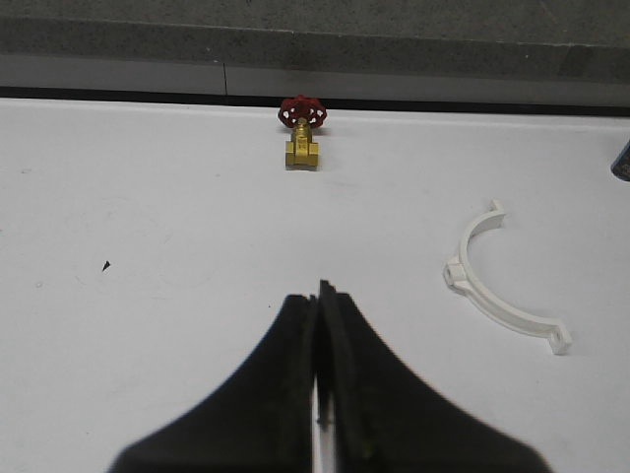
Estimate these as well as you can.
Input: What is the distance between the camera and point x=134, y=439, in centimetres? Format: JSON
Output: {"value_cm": 32}
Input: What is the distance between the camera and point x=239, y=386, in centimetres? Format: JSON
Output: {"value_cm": 8}
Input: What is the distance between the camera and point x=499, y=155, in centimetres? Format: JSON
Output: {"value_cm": 54}
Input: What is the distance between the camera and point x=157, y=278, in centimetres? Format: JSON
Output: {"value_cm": 40}
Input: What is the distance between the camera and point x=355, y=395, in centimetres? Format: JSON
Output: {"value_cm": 7}
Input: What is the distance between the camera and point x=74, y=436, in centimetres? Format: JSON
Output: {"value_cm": 32}
